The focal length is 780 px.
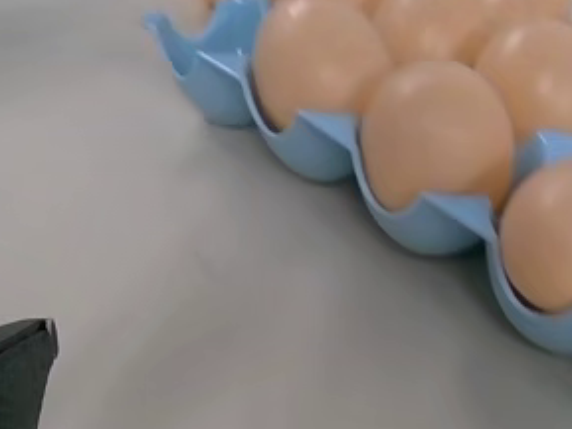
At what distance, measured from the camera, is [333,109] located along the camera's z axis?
22.9cm

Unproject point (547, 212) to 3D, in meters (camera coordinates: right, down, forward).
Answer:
(0.061, 0.000, 0.181)

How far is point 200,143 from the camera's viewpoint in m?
0.268

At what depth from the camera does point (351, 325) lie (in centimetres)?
20.2

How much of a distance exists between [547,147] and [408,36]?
2.69 inches

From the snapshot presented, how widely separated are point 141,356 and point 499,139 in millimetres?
108

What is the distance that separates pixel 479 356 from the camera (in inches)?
7.81

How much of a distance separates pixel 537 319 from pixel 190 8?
23.6 cm

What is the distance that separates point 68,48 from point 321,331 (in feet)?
0.583

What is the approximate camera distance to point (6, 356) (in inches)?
3.32

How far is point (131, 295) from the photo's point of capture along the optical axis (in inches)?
7.92

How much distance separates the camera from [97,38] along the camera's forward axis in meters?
0.325

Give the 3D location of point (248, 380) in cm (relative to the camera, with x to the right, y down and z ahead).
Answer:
(-0.9, 3.9, 18.2)

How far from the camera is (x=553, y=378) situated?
0.641ft

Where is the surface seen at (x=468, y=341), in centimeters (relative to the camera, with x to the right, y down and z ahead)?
(4.8, 3.3, 20.3)

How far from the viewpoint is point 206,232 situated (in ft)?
0.748

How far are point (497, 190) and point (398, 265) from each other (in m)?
0.036
